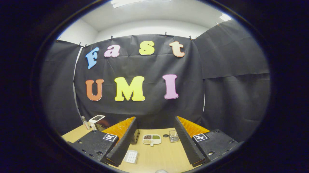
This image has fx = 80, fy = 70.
Distance of the spot at (116, 77) from the lens?
The depth is 82 centimetres.
Distance of the white divided dish at (152, 139) from the lens?
The depth is 52 centimetres.
Distance of the spot at (139, 140) from the lens?
The depth is 51 centimetres.
